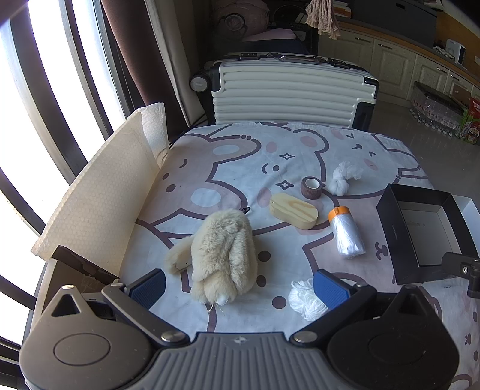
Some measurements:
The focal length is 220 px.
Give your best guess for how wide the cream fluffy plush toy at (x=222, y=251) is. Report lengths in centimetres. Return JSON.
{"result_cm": 11}
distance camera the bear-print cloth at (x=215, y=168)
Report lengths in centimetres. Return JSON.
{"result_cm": 52}
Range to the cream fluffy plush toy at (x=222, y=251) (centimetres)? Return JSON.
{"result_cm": 30}
